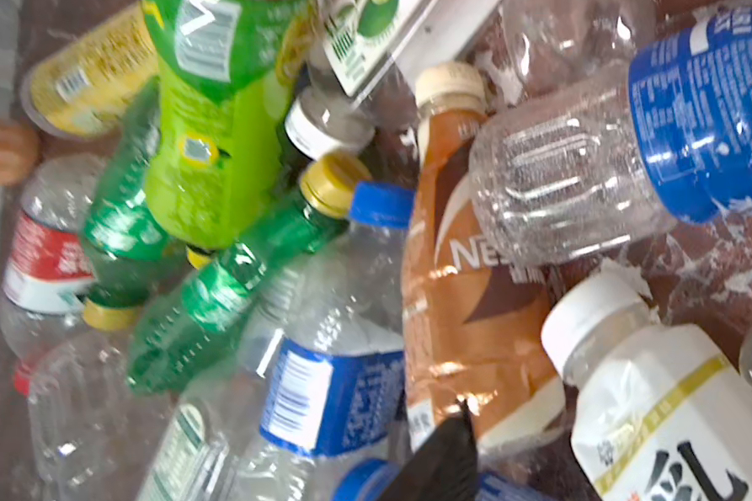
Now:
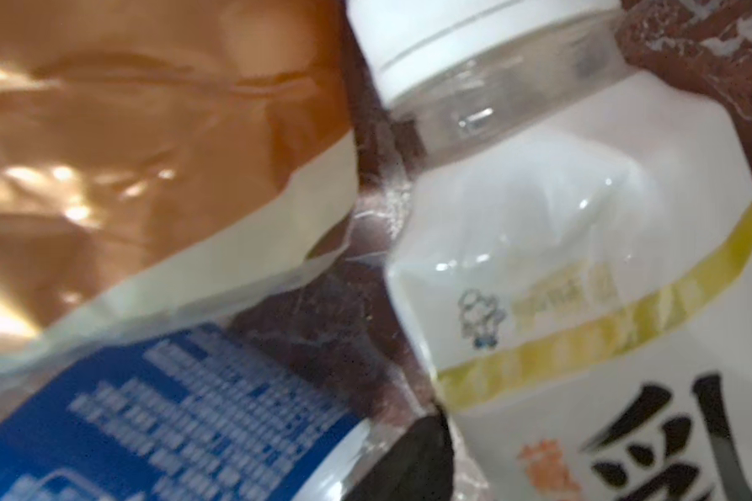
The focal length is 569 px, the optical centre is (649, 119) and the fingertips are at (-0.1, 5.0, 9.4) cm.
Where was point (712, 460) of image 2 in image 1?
[696, 482]
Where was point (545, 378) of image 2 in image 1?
[627, 466]
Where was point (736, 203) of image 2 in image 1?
[685, 367]
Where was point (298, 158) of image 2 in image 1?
[536, 386]
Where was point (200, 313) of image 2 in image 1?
[506, 449]
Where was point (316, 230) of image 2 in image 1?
[547, 418]
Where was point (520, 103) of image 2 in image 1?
[606, 345]
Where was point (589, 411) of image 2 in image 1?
[642, 472]
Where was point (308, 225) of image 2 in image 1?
[543, 415]
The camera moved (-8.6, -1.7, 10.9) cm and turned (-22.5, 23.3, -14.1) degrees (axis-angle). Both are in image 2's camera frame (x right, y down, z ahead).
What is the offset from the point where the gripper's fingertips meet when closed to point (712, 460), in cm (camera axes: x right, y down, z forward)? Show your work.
In image 1: (696, 482)
Lens distortion: small
Without the rotation = (696, 482) rotated by (22.5, -23.3, 14.1) degrees = (409, 207)
Parallax in x = 409 − 712 = -303 px
Pixels from centre = 409 − 649 = -240 px
Depth = (focal length × move right − pixels from centre × move ahead) / parallax = (569 × (-8.6) − (-240) × 10.9) / (-303) = (-4893.4 − (-2616)) / (-303) = -2277.4 / (-303) = 7.5 cm
Right of the camera ≈ 0.8 cm
Down from the camera ≈ 4.2 cm
Offset = (right, down, depth) − fingertips = (0.8, 4.2, 7.5) − (-0.1, 5.0, 9.4) = (0.9, -0.8, -1.9) cm
Would closing now pinch that exact spot? maybe
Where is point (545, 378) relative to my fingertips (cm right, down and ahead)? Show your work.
In image 1: (627, 466)
Lens distortion: small
Without the rotation = (627, 466) rotated by (22.5, -23.3, 14.1) degrees = (339, 188)
Parallax in x = 339 − 545 = -206 px
Pixels from centre = 339 − 649 = -310 px
Depth = (focal length × move right − pixels from centre × move ahead) / parallax = (569 × (-8.6) − (-310) × 10.9) / (-206) = (-4893.4 − (-3379)) / (-206) = -1514.4 / (-206) = 7.4 cm
Right of the camera ≈ -1.3 cm
Down from the camera ≈ 3.1 cm
Offset = (right, down, depth) − fingertips = (-1.3, 3.1, 7.4) − (-0.1, 5.0, 9.4) = (-1.2, -1.9, -2.0) cm
Would closing now pinch that exact spot? no
